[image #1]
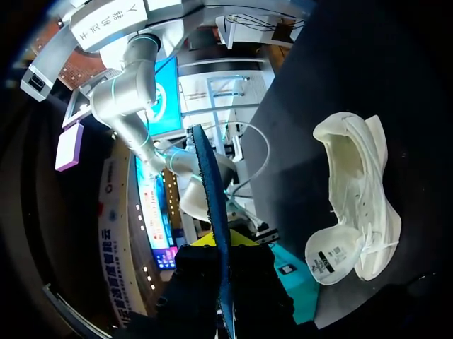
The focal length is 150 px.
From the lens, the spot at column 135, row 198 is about 5.21 m away.
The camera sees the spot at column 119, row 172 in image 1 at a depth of 4.31 m.
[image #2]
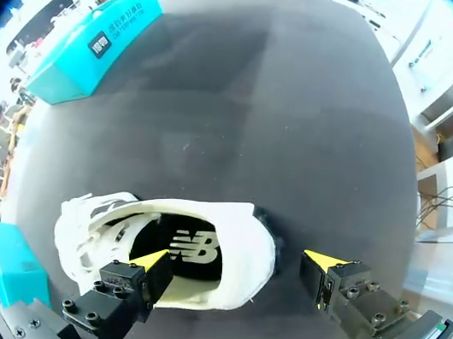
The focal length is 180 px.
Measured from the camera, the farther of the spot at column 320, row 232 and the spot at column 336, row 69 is the spot at column 336, row 69.
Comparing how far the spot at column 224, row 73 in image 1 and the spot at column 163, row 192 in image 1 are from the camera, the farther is the spot at column 163, row 192 in image 1.
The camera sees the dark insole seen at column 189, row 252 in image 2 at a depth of 0.15 m.
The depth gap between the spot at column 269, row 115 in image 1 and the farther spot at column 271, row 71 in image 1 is 0.94 m.
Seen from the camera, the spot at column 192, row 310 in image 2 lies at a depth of 0.16 m.
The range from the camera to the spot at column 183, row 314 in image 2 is 0.16 m.
